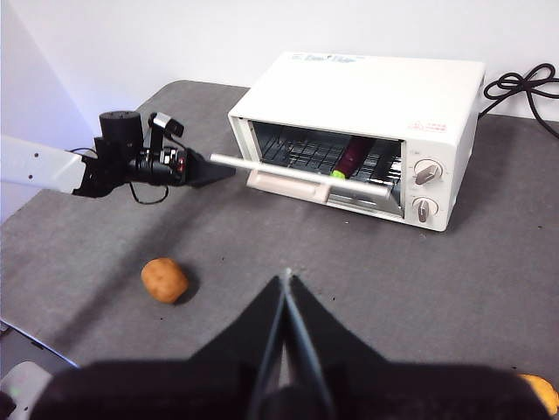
(1) For the point at column 361, row 333 and the point at column 9, row 57, which is farther from the camera?
Solution: I think the point at column 9, row 57.
(2) For the point at column 127, row 298 and the point at column 224, row 332, which is farther from the camera?
Solution: I think the point at column 127, row 298.
(3) For the point at column 24, row 130 and the point at column 536, row 107, which is farther from the camera?
Solution: I think the point at column 24, row 130.
